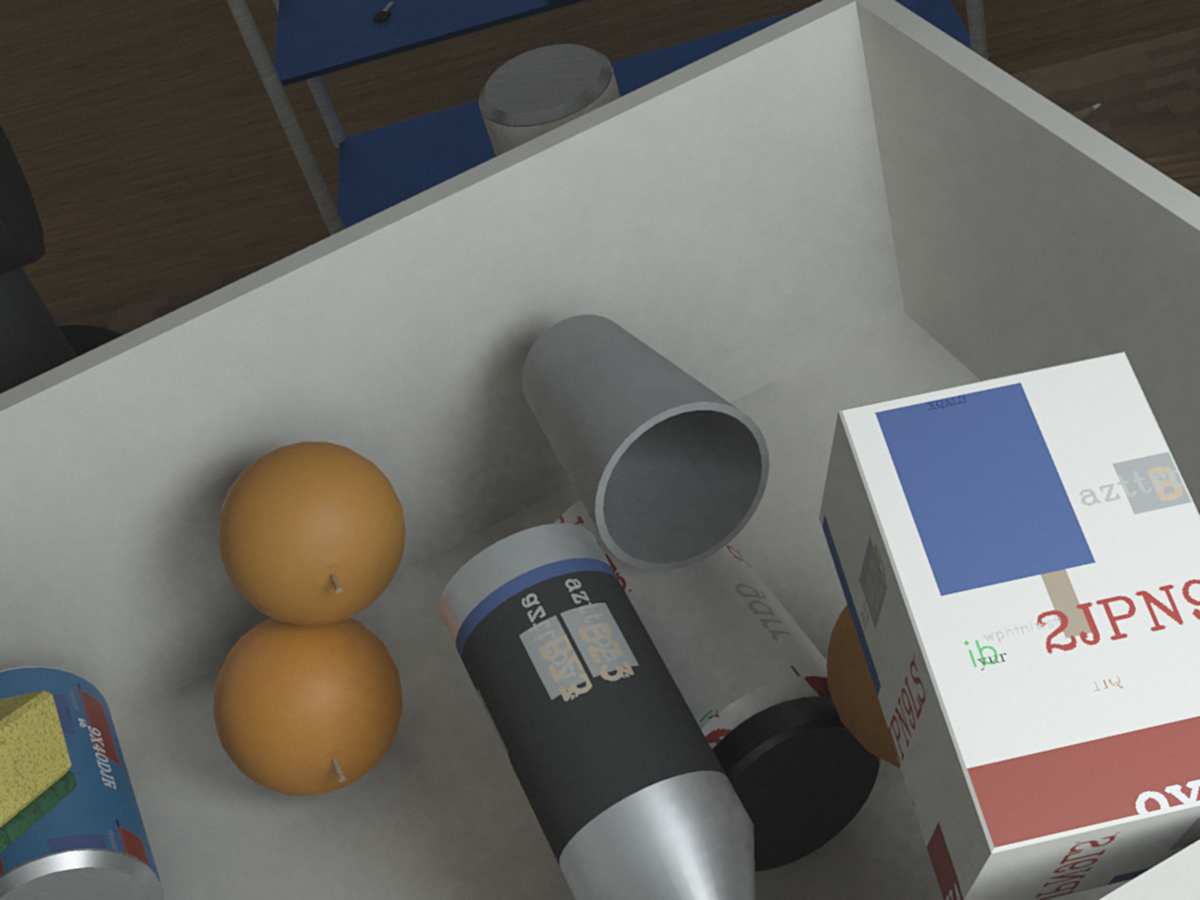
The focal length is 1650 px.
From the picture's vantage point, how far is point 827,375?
2.514ft

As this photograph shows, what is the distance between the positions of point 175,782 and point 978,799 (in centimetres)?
41.0

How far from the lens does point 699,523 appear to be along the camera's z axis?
610 mm

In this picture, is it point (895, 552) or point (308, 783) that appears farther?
point (308, 783)

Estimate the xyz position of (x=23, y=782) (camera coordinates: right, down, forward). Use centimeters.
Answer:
(-17.6, 10.1, 50.5)

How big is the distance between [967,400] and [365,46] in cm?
180.2

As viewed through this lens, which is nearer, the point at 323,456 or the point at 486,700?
the point at 486,700

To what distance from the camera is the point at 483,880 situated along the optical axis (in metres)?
0.615

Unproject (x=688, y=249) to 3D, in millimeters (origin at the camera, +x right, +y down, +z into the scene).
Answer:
(38, -86, 708)

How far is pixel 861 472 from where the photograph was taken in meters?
0.423

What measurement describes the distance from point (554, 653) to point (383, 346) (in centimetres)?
19.5

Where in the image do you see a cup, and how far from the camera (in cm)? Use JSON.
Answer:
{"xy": [664, 470], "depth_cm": 63.4}

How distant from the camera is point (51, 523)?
25.62 inches

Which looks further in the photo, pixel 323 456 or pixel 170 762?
pixel 170 762

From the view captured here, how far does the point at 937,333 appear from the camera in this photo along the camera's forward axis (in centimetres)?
75.9

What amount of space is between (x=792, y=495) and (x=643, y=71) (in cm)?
174.2

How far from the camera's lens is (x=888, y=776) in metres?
0.604

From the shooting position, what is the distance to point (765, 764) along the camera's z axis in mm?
543
